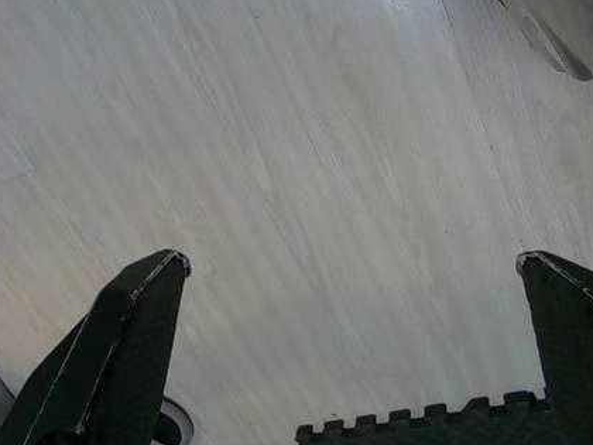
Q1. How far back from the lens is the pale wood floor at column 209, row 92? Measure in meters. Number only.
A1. 0.604

